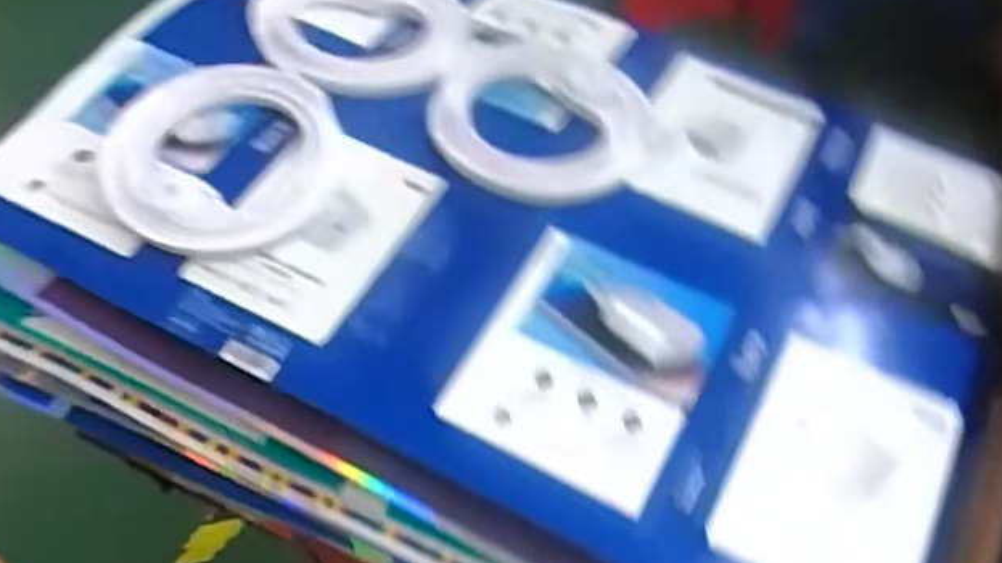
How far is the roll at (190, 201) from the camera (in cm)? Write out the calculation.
Opposite edges: (95, 160), (341, 160)
Physical size ≈ 13.9 cm
Size in the image = 341 − 95 = 246 px
Focal length ≈ 900 px
Depth = focal length × physical size ÷ size in the image = 900 × 13.9 ÷ 246 = 50.9 cm
